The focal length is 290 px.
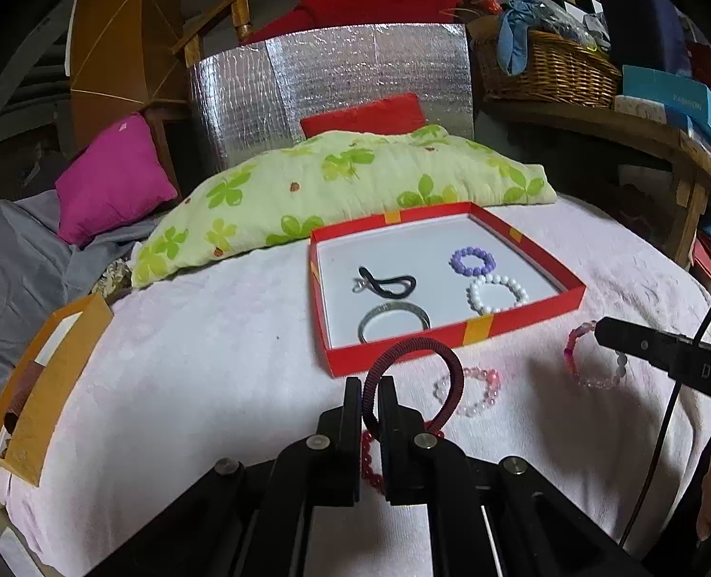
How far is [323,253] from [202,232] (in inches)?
9.36

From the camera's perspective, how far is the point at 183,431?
198mm

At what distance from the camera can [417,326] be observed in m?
0.259

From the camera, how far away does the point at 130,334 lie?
34.1cm

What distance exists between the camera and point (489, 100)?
2.635 feet

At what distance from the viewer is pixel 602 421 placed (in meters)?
0.142

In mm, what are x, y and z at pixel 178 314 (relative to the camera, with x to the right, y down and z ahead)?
(-249, 32, 356)

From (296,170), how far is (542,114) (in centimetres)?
69.3

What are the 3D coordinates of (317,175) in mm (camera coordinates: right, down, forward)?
(-66, -197, 481)

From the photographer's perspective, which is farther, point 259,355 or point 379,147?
point 379,147

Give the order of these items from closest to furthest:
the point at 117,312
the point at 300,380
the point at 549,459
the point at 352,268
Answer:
1. the point at 549,459
2. the point at 300,380
3. the point at 352,268
4. the point at 117,312

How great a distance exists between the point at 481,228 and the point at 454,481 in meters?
0.425

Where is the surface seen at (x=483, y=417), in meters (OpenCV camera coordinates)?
(0.090, 0.090, 0.177)

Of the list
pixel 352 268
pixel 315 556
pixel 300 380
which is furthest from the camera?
pixel 352 268

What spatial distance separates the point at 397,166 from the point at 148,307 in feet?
1.599

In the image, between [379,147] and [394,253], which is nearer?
[394,253]

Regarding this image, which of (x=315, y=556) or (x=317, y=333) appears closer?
(x=315, y=556)

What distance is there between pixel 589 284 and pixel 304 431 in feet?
1.177

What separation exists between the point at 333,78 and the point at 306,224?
0.730m

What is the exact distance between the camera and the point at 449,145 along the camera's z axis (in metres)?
0.521

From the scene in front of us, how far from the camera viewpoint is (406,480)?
0.199 ft

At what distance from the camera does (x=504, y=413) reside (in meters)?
0.176

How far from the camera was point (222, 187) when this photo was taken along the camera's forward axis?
0.498 meters
